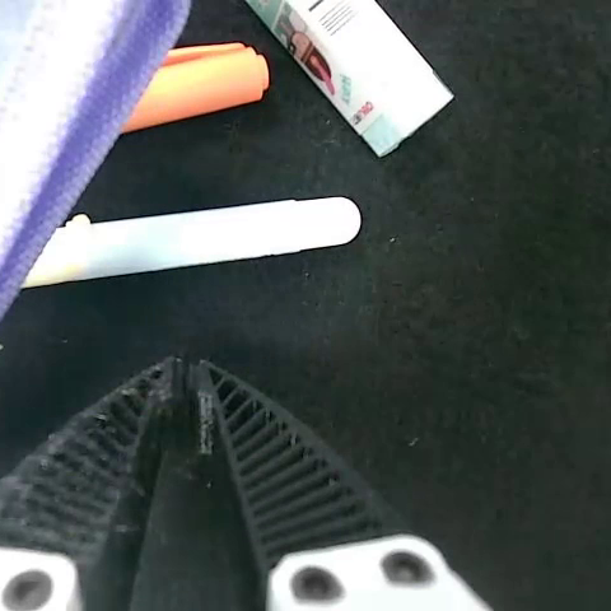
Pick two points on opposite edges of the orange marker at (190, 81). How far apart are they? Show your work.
Actual size: about 1.6 cm
Endpoints: (183, 48), (198, 115)
Size in pixels = sqrt((198 - 183)^2 + (115 - 48)^2) = 69 px
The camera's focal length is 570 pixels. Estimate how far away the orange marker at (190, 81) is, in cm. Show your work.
Distance = focal length * actual size / size in pixels = 570 * 1.6 / 69 = 13.2 cm
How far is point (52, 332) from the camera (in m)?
0.15
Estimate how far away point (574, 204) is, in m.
0.16
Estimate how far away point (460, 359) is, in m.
0.16
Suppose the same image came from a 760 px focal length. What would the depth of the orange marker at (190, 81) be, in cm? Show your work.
Distance = focal length * actual size / size in pixels = 760 * 1.6 / 69 = 17.6 cm
